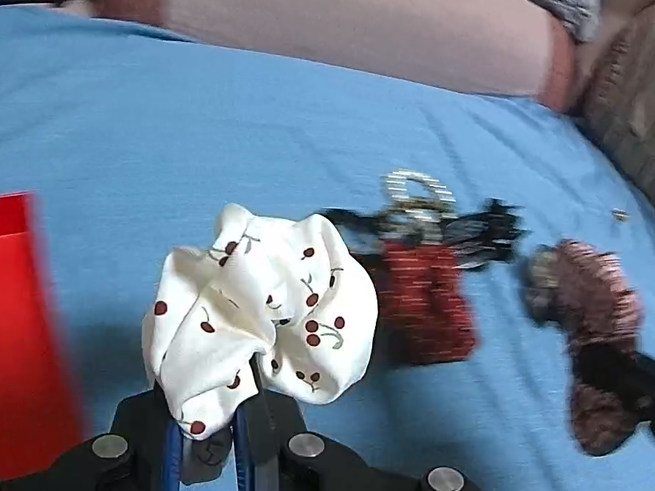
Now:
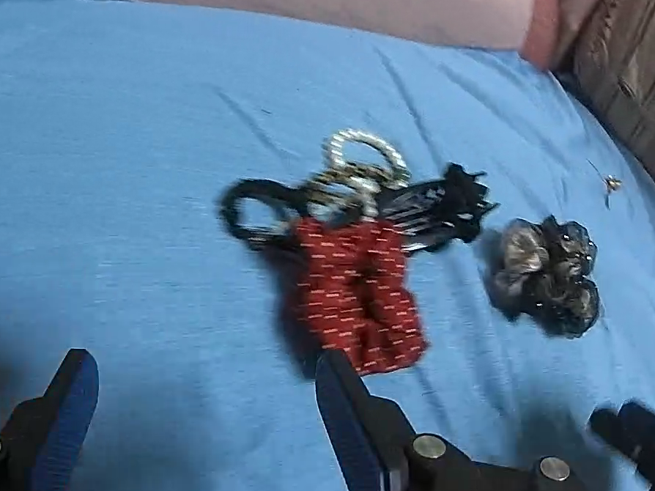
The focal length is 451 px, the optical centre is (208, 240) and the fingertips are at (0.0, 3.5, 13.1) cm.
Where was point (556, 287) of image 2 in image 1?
[576, 298]
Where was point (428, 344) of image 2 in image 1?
[481, 342]
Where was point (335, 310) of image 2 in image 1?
[411, 311]
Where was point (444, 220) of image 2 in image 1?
[487, 245]
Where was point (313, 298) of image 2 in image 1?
[395, 302]
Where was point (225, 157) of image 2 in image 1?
[300, 188]
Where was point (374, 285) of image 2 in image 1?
[439, 293]
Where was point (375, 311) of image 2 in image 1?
[440, 313]
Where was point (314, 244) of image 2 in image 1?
[394, 259]
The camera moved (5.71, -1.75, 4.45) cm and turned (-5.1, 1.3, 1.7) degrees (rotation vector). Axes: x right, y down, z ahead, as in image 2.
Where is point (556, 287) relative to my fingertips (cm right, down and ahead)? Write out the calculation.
In image 1: (576, 298)
Lens distortion: too large to triangulate
Depth by eye ≈ 23.5 cm
Right of the camera ≈ 23.4 cm
Down from the camera ≈ 3.2 cm
From the fingertips = (right, down, depth) - fingertips = (23.4, 3.2, 23.5) - (0.0, 3.5, 13.1) = (23.4, -0.3, 10.4) cm
If I closed now, would that point be between the fingertips? no
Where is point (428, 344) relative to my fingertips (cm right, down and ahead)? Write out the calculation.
In image 1: (481, 342)
Lens distortion: too large to triangulate
Depth by eye ≈ 22.1 cm
Right of the camera ≈ 12.1 cm
Down from the camera ≈ 5.7 cm
From the fingertips = (right, down, depth) - fingertips = (12.1, 5.7, 22.1) - (0.0, 3.5, 13.1) = (12.1, 2.2, 9.0) cm
If I closed now, would that point be between the fingertips? no
